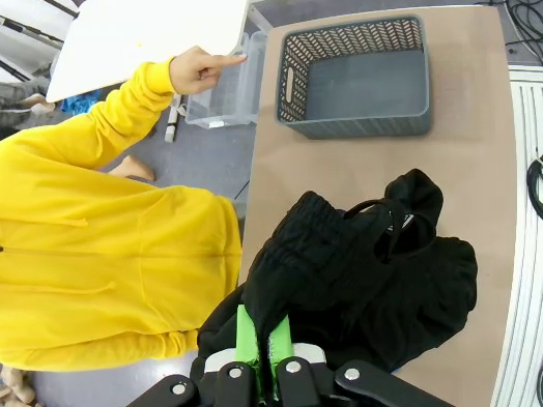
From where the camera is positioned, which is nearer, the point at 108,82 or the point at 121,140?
the point at 121,140

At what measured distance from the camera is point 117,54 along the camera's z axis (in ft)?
4.321

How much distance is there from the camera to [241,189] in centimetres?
200.5

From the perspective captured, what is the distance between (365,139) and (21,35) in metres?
3.730

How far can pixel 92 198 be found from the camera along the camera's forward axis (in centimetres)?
69.9

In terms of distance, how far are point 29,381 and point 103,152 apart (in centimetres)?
344.9

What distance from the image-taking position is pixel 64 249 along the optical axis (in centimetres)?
63.9

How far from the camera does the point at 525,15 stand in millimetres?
1361

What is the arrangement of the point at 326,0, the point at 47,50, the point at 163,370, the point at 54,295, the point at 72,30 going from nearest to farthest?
1. the point at 54,295
2. the point at 72,30
3. the point at 326,0
4. the point at 163,370
5. the point at 47,50

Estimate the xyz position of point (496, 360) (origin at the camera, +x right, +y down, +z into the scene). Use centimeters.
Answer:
(42.6, 29.4, 57.2)

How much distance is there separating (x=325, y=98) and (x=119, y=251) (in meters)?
0.561

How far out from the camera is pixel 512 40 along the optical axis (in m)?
1.390

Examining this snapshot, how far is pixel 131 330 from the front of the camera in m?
0.715

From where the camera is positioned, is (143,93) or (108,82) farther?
(108,82)

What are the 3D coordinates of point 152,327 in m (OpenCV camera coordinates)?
(-0.255, 0.265, 0.746)

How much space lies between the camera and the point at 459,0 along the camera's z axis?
153.8 centimetres

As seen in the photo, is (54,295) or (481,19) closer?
(54,295)

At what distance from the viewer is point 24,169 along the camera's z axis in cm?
60.5

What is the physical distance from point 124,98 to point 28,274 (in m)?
0.386

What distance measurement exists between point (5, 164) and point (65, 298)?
0.926 feet

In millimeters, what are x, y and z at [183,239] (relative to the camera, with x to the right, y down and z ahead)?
(-200, 82, 836)

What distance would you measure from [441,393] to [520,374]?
23.3cm

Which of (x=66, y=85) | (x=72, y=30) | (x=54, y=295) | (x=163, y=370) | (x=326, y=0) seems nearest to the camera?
(x=54, y=295)
